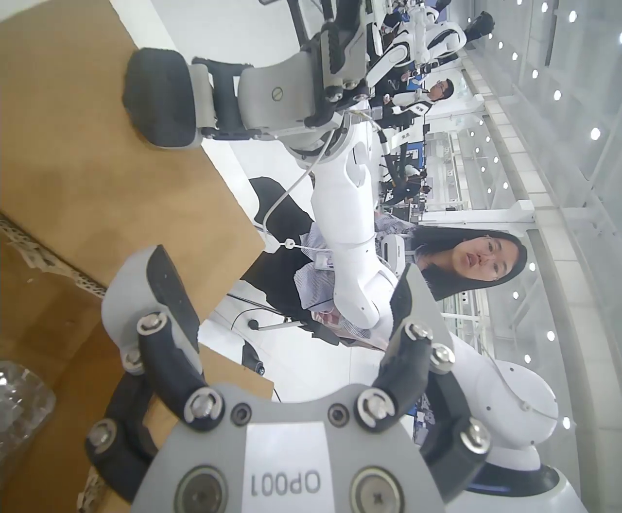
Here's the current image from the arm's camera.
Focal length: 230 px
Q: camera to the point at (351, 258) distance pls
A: Roughly 14 inches.
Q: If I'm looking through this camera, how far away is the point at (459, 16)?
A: 169 inches or so.
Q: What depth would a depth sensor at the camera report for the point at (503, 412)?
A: It's 12 inches away.
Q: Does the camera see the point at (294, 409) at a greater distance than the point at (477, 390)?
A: No.
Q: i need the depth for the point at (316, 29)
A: The point at (316, 29) sits about 85 inches away.
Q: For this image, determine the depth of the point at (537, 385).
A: Around 12 inches.
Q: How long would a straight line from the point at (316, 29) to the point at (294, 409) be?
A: It's about 121 inches.
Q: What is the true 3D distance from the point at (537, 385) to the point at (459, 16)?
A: 282 inches or so.
